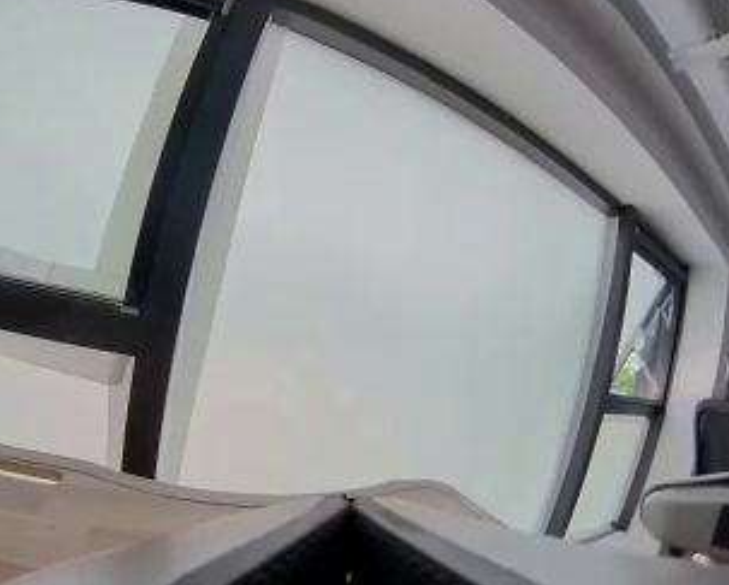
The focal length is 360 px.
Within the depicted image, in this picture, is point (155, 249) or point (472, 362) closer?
point (155, 249)

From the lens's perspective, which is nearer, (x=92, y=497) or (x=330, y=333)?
(x=92, y=497)

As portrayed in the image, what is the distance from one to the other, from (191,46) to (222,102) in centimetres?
22.6

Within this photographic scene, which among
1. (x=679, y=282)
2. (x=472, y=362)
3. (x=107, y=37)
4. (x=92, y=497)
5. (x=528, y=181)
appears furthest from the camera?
(x=679, y=282)

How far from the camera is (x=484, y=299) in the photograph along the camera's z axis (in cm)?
116.7

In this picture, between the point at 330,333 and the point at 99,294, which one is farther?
the point at 330,333

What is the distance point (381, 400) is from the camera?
1.00m

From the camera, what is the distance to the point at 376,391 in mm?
996

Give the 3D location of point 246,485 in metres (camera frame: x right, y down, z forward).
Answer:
(-0.302, 0.496, 0.832)

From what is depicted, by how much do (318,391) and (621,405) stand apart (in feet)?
5.38

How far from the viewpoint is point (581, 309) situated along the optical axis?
1.42m

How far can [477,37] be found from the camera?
845 millimetres

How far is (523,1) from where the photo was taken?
30.61 inches

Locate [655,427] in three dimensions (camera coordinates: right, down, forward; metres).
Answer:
(1.745, 0.768, 1.768)

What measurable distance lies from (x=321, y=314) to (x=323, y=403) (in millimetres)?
238

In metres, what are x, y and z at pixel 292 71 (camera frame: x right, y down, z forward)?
(-0.183, -0.587, 0.873)

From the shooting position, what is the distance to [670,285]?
1895 mm

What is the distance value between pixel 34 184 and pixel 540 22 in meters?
1.29

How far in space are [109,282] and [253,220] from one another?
1.183ft

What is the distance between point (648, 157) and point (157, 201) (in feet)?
5.01

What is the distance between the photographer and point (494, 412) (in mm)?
1208

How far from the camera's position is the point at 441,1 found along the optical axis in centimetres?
75.3

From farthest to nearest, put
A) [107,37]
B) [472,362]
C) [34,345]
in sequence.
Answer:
[472,362]
[107,37]
[34,345]
